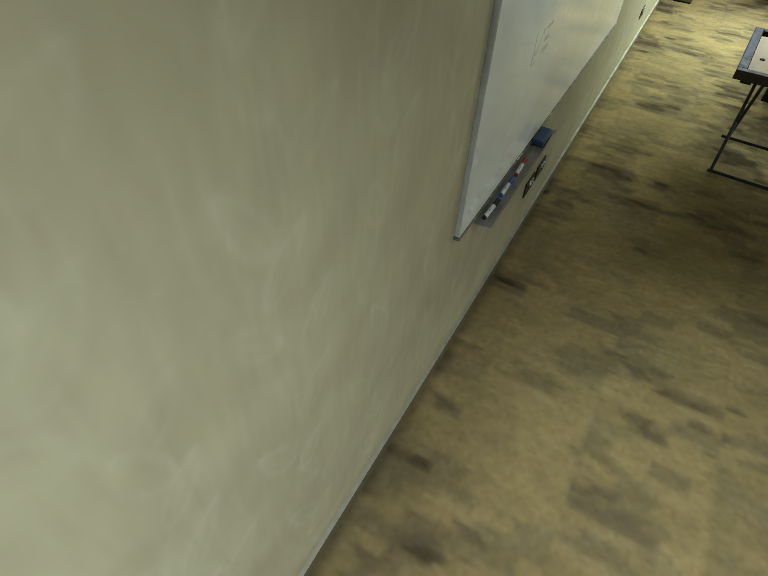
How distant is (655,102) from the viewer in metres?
4.300

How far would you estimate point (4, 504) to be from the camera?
548 mm

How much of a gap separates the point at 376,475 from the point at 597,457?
0.900 m

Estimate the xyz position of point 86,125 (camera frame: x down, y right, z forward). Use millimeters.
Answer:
(-145, -265, 466)

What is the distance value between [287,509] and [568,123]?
2.858m

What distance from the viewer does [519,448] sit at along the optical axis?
2139mm

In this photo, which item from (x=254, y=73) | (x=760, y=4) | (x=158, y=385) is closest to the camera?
(x=254, y=73)

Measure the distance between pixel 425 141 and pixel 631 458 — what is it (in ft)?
5.411

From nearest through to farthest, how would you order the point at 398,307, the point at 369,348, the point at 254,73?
the point at 254,73, the point at 369,348, the point at 398,307

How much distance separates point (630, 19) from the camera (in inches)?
162.17

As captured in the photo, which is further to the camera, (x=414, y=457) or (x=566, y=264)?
(x=566, y=264)

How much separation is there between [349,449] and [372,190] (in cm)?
94.1

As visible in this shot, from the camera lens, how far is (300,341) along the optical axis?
3.395 ft

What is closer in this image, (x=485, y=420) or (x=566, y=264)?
(x=485, y=420)

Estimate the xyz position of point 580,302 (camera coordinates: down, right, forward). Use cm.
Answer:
(7.5, 101.9, 271.5)

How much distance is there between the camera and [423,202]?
1373 mm

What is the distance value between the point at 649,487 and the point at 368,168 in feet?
5.901

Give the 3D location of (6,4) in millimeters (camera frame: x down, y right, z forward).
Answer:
(-204, -272, 377)

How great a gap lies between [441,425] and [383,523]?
0.469m

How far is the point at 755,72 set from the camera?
3.041 meters

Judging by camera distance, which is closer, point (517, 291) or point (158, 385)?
point (158, 385)

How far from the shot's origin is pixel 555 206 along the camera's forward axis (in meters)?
3.277

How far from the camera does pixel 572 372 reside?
240.9 centimetres
